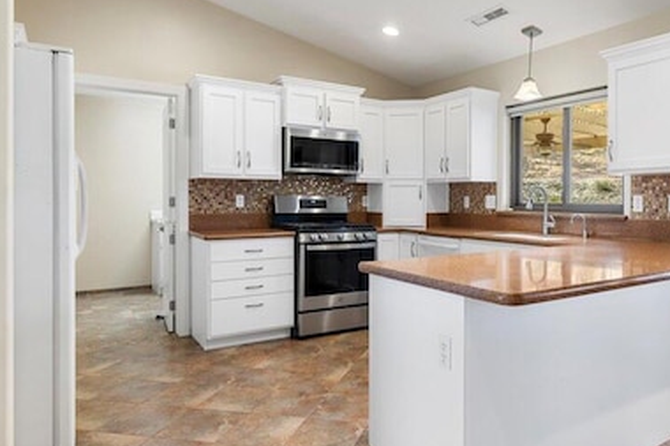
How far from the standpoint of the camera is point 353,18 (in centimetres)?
436

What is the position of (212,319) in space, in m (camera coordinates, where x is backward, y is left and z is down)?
(-4.15, 0.91, 0.75)

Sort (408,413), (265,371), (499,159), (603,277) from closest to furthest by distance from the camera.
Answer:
1. (603,277)
2. (408,413)
3. (265,371)
4. (499,159)

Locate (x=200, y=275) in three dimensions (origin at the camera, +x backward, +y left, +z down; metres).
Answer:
(-4.35, 1.05, 0.43)

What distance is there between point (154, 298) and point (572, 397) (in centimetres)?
550

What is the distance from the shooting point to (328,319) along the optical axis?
4498 mm

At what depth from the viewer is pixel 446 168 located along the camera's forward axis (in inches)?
187

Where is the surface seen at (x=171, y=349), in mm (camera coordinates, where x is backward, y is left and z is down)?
(-4291, 1249, 1001)

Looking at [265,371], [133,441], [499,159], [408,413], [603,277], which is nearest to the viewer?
[603,277]

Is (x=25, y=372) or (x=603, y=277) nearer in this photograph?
(x=603, y=277)

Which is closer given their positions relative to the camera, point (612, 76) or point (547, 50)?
point (612, 76)

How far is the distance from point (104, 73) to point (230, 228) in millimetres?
1576

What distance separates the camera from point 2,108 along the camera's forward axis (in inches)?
75.8

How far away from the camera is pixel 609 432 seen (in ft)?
6.71

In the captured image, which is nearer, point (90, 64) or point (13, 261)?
point (13, 261)

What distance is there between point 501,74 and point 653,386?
315cm

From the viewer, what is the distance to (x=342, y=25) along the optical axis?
4.54 m

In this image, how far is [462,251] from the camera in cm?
410

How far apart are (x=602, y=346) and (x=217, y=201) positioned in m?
3.57

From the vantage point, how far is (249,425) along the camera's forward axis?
280 cm

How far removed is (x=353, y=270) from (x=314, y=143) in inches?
47.5

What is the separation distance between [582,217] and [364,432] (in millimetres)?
2310

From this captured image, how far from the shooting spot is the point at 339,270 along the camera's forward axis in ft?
14.8
